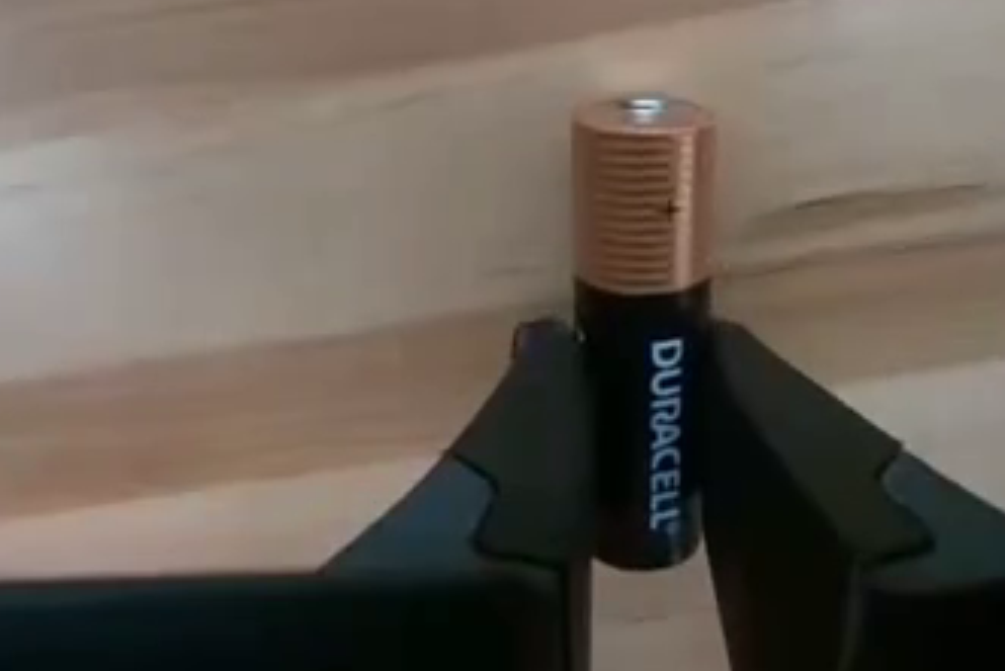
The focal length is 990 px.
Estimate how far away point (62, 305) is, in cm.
10.3
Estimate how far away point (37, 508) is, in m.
0.11
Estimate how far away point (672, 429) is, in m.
0.10
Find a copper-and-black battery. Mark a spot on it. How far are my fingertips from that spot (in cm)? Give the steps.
Where the fingertips would meet: pixel (662, 367), depth ≈ 10.9 cm
Copper-and-black battery: pixel (645, 138), depth ≈ 9.1 cm
Forward = object depth - fingertip depth = 9.1 - 10.9 = -1.8 cm
Right of the fingertips ≈ -0.3 cm
Down from the fingertips ≈ -2.4 cm
Straight-line distance = √(forward² + right² + down²) = √((-1.8)² + (-0.3)² + (-2.4)²) = 3.0 cm
